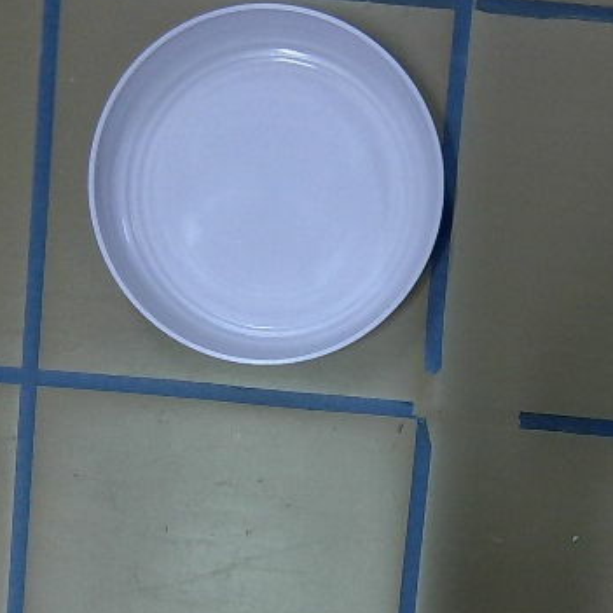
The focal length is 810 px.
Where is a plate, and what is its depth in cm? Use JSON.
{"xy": [266, 165], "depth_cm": 47.3}
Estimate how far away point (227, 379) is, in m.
0.488
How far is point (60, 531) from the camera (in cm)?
49.6
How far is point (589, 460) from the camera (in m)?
0.490
